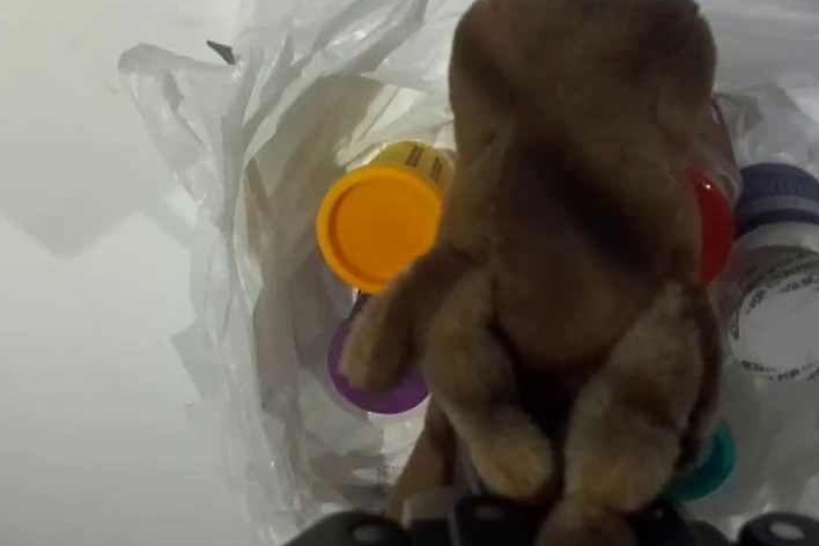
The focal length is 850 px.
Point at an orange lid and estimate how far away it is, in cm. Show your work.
Position in the image: (384, 206)
Edge pixels: (328, 262), (424, 180)
Span in pixels = sqrt((424 - 328)**2 + (262 - 180)**2) = 126 px
Actual span ~ 4.8 cm
Depth = focal length * actual span / span in pixels = 850 * 4.8 / 126 = 32.4 cm
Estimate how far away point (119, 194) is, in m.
0.400
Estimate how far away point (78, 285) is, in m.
0.438
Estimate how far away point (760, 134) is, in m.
0.299
